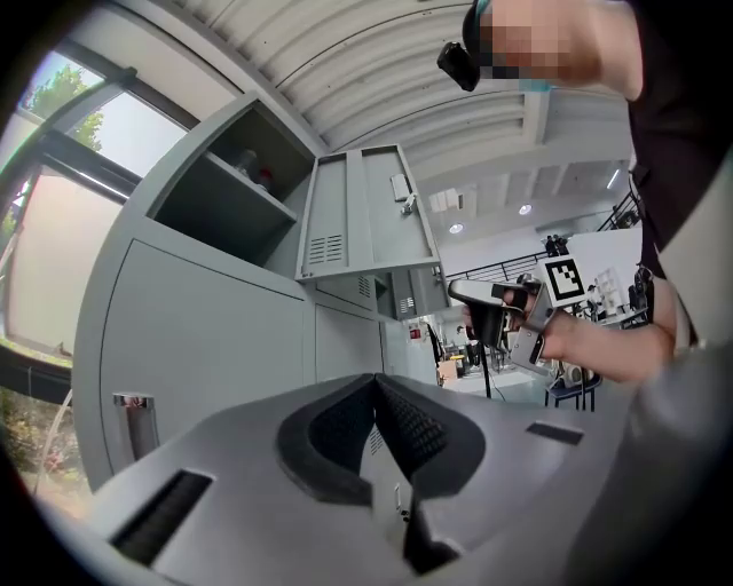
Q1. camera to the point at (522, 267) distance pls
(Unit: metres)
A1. It's about 4.49 metres away.

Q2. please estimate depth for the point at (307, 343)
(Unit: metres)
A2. 0.29 metres from the camera.

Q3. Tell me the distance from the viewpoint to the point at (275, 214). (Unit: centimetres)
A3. About 37 centimetres from the camera.

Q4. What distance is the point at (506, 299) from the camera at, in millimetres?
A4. Somewhere near 197 millimetres.

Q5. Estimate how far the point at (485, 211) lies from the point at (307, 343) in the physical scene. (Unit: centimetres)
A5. Best guess: 579 centimetres.

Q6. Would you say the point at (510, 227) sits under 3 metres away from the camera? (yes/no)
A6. no

